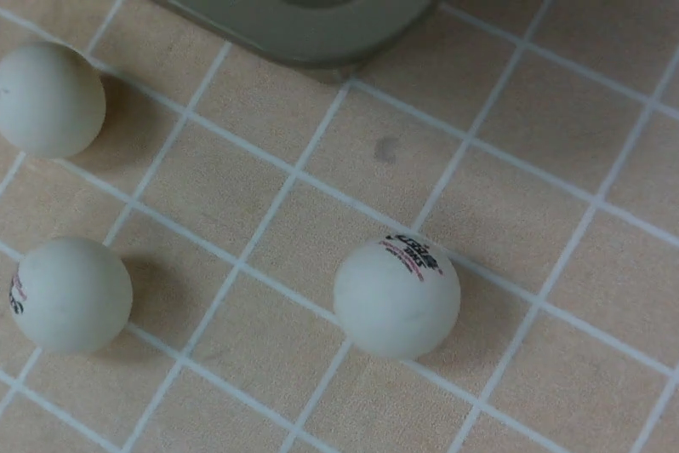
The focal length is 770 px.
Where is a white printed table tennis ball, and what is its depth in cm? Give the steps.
Pixel: (395, 288)
Opposite edges: (333, 296), (459, 296)
Span in pixels = 459 − 333 = 126 px
Actual span ≈ 3.8 cm
Depth = focal length × actual span / span in pixels = 770 × 3.8 / 126 = 23.2 cm
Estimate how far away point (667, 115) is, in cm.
26.6
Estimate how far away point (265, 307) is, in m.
0.274
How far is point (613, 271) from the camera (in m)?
0.259
